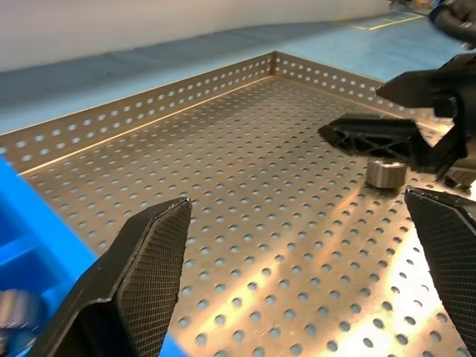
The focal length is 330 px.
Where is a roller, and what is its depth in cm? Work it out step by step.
Pixel: (386, 172)
Opposite edges: (367, 172), (405, 178)
Apparent size = √((405 - 367)² + (178 - 172)²) = 38 px
Actual size ≈ 3.4 cm
Distance = focal length · actual size / apparent size = 330 · 3.4 / 38 = 29.5 cm
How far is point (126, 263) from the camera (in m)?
0.07
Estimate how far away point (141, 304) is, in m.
0.07
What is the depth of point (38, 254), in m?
0.18
